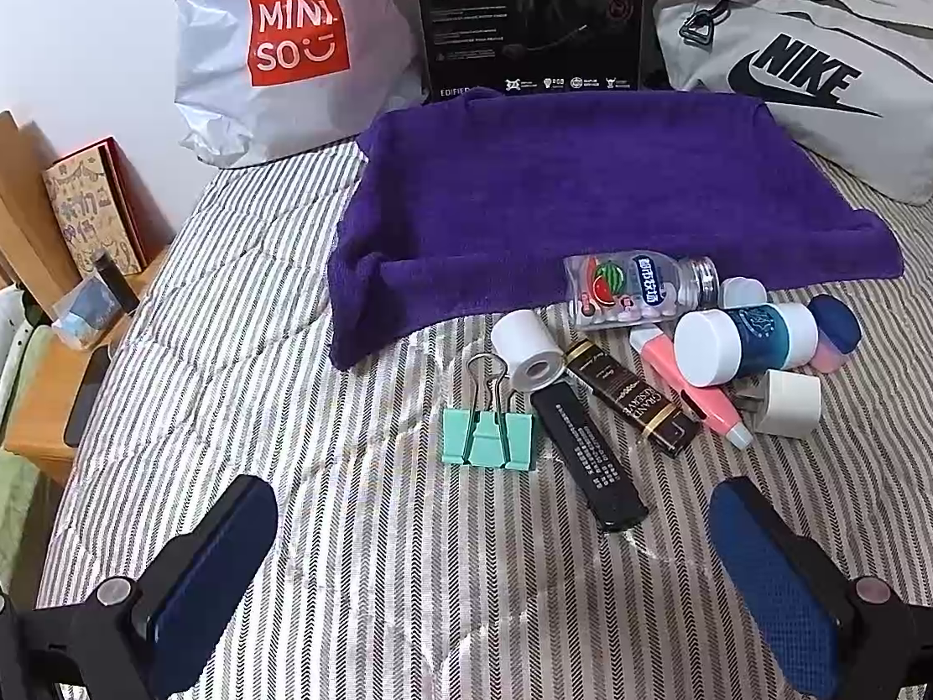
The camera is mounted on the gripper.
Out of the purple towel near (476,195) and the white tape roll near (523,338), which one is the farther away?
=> The purple towel
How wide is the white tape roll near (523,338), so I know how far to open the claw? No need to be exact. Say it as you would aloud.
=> One inch
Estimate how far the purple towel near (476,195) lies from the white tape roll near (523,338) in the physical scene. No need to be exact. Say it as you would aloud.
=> Six inches
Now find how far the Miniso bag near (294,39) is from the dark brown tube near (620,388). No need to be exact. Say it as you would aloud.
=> Fourteen inches
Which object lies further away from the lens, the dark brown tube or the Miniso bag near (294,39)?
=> The Miniso bag
